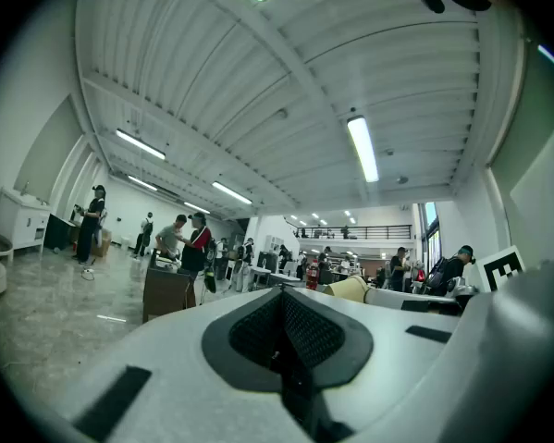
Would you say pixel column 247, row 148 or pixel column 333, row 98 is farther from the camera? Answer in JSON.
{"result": "pixel column 247, row 148"}

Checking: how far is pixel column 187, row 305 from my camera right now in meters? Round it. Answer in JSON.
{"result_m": 1.6}

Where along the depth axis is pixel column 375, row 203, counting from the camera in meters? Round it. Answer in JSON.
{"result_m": 2.7}

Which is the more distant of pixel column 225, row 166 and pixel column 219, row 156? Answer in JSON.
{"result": "pixel column 225, row 166"}

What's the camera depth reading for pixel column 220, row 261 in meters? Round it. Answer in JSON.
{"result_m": 4.5}

